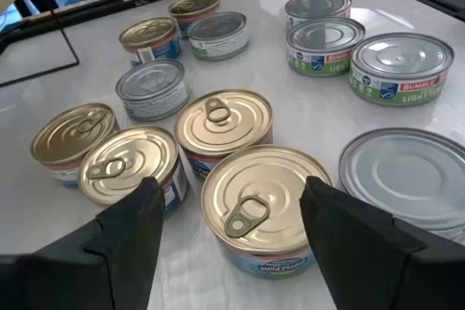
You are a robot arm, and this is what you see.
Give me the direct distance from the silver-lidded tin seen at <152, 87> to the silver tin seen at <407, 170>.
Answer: 10.2 in
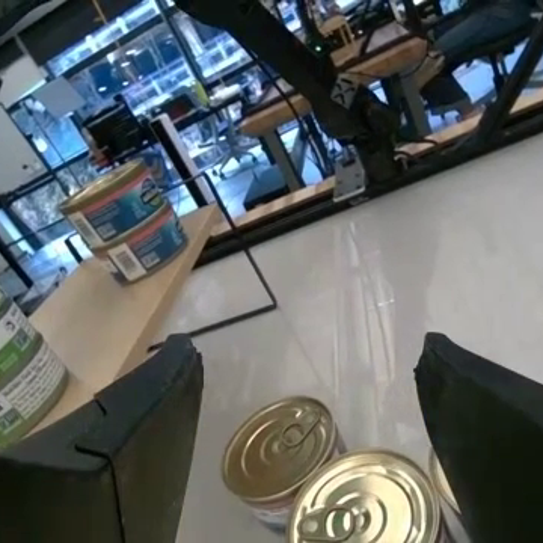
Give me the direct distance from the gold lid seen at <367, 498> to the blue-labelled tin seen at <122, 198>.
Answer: 11.8 in
